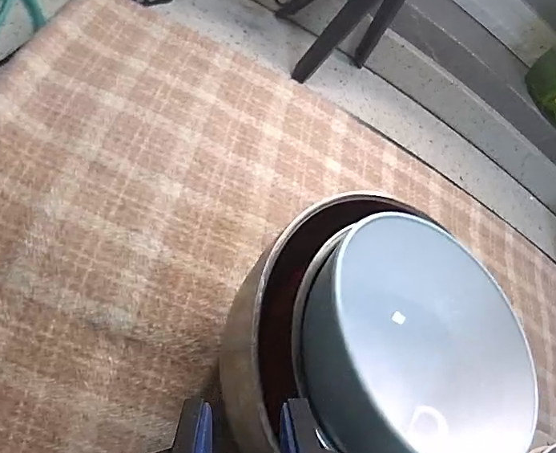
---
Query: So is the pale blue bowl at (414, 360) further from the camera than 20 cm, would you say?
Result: No
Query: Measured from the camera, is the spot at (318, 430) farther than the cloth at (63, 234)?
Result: No
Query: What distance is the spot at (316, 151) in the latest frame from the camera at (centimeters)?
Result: The depth is 33.2 cm.
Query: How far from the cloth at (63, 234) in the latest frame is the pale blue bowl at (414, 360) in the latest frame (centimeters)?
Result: About 15.8 cm, straight-line.
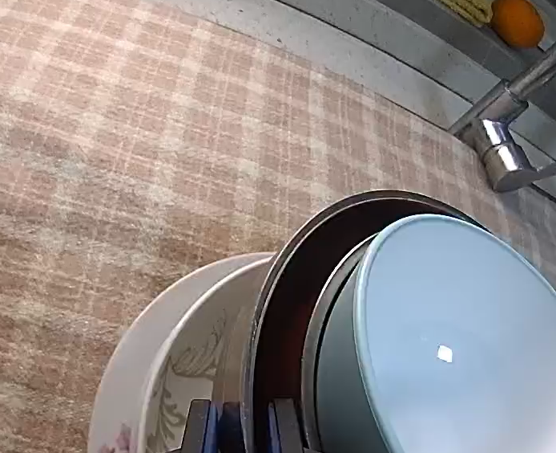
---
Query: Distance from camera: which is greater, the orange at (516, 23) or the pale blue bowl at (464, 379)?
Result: My answer is the orange.
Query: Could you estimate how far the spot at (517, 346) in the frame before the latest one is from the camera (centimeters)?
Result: It's 18.8 cm away.
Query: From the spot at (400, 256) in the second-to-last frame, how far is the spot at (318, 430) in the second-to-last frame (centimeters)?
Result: Around 7.2 cm, point to point.
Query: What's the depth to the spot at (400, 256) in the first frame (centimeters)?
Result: 18.3 cm or so.
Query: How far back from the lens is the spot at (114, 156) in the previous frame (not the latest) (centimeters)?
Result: Somewhere near 24.5 cm.
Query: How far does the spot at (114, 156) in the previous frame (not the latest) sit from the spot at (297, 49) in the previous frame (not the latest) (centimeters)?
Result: 26.5 cm
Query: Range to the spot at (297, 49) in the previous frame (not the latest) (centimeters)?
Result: I'd say 45.0 cm.
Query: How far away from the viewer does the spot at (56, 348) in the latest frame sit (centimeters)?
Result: 19.6 cm, roughly.
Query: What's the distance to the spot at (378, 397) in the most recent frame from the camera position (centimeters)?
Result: Maybe 9.8 cm.
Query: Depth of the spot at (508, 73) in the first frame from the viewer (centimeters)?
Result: Looks like 51.1 cm.
